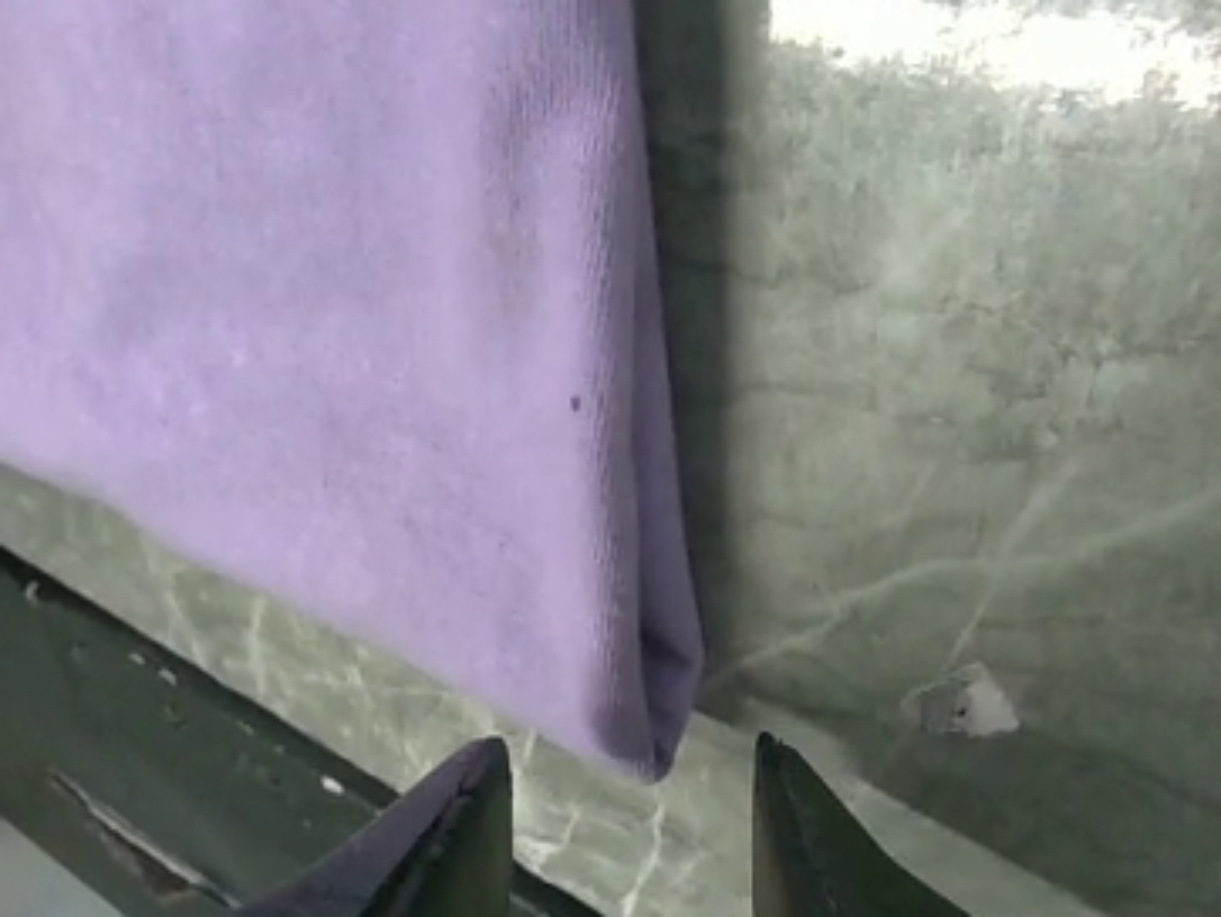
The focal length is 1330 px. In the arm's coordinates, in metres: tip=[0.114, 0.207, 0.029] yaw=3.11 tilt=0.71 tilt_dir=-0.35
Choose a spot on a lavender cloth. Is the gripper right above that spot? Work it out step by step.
Lavender cloth: at (187, 150)
Going straight down, the gripper lands at: (664, 740)
Gap right in the image ≈ -0.071 m
Gap up in the image ≈ 0.054 m
Image right, in the arm's axes = (cos(yaw), sin(yaw)) = (cos(3.11), sin(3.11)) = (-1.000, 0.032)
Image up, in the arm's axes = (-sin(yaw), cos(yaw)) = (-0.032, -1.000)
Move = gap right × image right + gap up × image up = -0.071 × (-1.000, 0.032) + 0.054 × (-0.032, -1.000) = (0.069, -0.056) m
Target = tip + move = (0.114, 0.207) + (0.069, -0.056) = (0.183, 0.151) m
Distance to move = √(0.069² + (-0.056)²) = 0.089 m
Lined up (within 0.02 m)? 0.089 ≥ 0.02, so no
